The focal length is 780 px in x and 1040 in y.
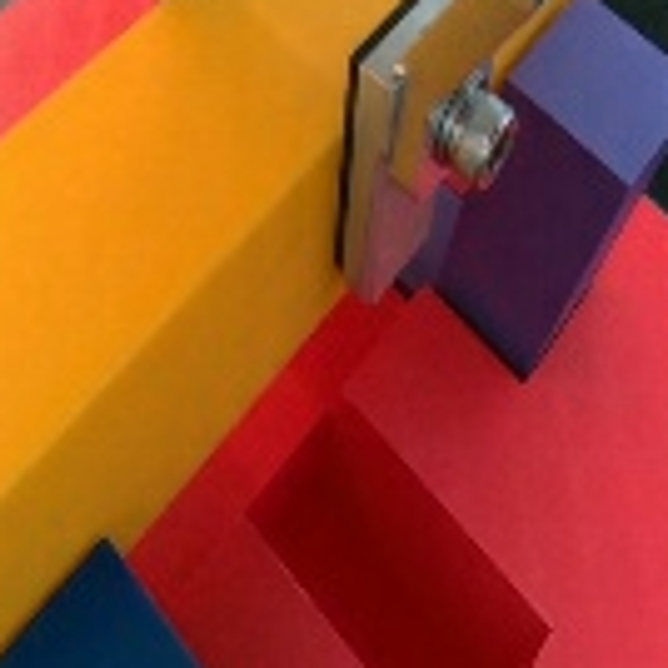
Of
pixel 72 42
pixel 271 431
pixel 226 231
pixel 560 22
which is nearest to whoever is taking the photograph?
pixel 226 231

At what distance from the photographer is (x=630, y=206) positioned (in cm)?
17.9

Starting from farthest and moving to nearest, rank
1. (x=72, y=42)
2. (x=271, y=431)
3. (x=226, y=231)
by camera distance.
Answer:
(x=72, y=42)
(x=271, y=431)
(x=226, y=231)

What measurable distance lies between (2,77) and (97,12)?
0.109 feet

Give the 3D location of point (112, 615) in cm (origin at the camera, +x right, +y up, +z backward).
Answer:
(-3.2, -3.1, -11.0)

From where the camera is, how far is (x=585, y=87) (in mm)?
164

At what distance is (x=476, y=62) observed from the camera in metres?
0.11

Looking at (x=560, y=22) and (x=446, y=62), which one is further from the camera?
(x=560, y=22)

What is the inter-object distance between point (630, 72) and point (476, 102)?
0.232ft

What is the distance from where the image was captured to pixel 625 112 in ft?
0.53

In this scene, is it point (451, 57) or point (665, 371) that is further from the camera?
point (665, 371)

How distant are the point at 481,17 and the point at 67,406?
0.225 feet

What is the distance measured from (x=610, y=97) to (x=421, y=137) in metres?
0.07

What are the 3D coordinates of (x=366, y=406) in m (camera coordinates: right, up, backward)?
(0.007, -0.013, -0.191)

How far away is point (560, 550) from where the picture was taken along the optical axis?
18.3 centimetres

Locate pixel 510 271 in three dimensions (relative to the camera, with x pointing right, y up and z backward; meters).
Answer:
(0.041, 0.011, -0.187)

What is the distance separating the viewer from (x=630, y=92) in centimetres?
16.5

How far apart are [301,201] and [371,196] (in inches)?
0.45

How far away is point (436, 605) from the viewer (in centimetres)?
20.7

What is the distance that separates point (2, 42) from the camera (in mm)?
221

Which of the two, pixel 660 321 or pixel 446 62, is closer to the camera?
pixel 446 62

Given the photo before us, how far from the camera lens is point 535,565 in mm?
181

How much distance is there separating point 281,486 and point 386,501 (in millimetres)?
27
